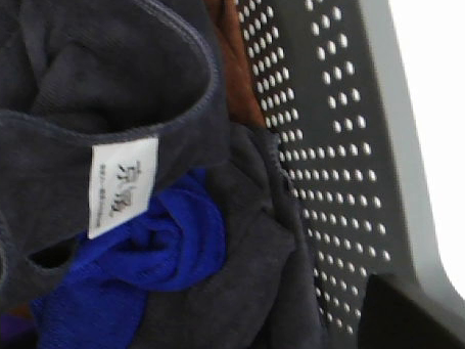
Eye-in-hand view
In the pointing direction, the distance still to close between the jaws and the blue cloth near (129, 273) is 12.0 cm.
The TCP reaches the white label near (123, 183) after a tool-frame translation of 1.9 cm to the left, 0.7 cm up and 6.6 cm forward.
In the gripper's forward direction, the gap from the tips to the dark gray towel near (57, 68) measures 10.7 cm.
